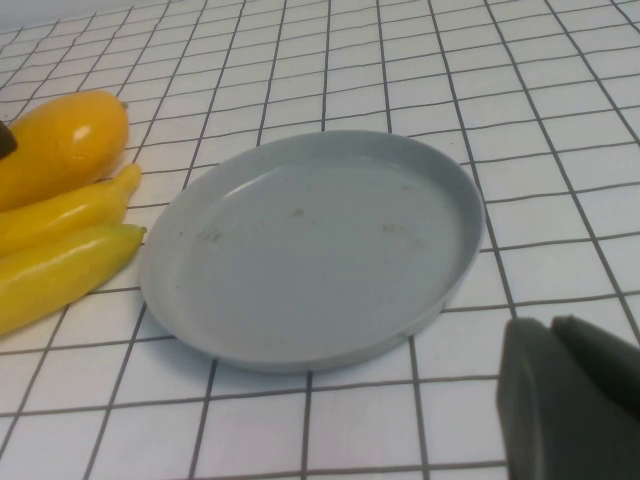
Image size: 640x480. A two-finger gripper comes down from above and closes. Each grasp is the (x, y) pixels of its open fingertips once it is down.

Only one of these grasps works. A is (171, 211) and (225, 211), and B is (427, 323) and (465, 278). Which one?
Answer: A

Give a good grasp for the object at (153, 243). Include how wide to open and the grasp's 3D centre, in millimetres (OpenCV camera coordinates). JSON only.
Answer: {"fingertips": [[160, 389], [222, 309]], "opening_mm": 54, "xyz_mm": [-64, 49, 313]}

